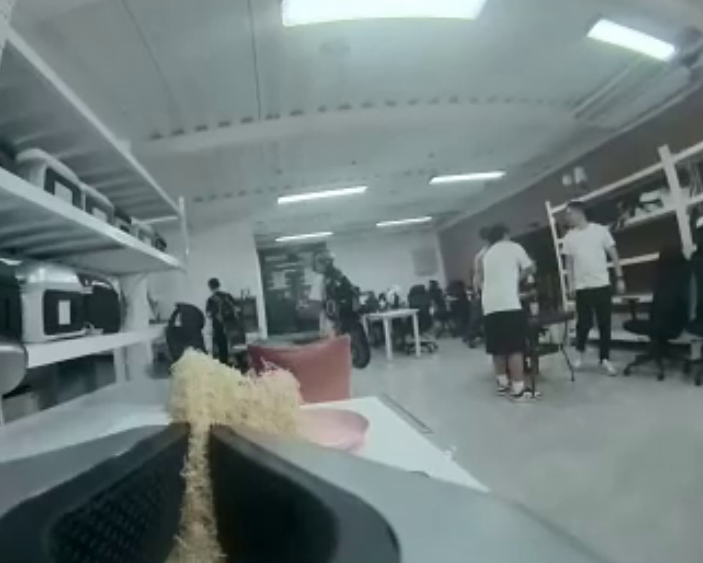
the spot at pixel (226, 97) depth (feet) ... 8
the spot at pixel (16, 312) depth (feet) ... 2
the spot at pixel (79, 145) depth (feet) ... 3
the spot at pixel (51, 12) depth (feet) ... 3
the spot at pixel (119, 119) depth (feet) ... 7
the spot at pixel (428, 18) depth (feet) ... 7
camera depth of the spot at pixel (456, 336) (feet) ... 20
